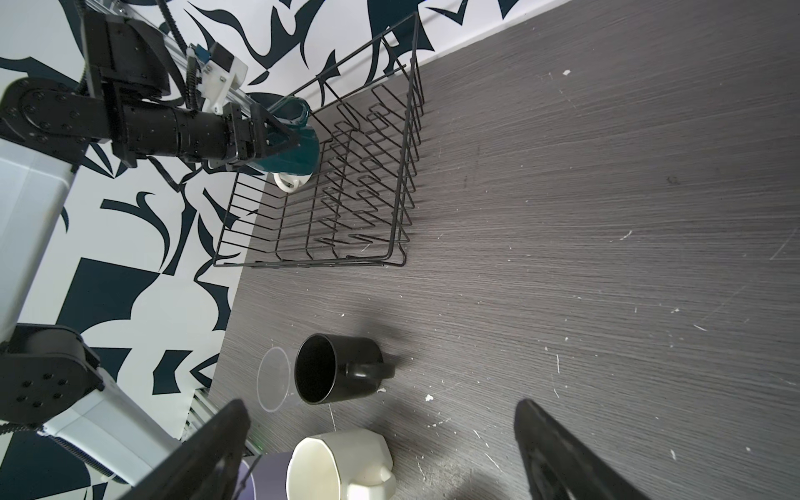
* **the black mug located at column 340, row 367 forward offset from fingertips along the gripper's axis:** 18 cm.
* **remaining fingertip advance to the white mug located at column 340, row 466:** 10 cm.
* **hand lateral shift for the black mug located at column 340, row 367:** Left: 6 cm.
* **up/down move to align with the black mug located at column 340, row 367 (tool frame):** Down: 18 cm.
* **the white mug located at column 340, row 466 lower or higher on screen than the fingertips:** Lower.
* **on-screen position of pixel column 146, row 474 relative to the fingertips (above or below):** Below.
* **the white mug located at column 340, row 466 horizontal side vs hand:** Left.
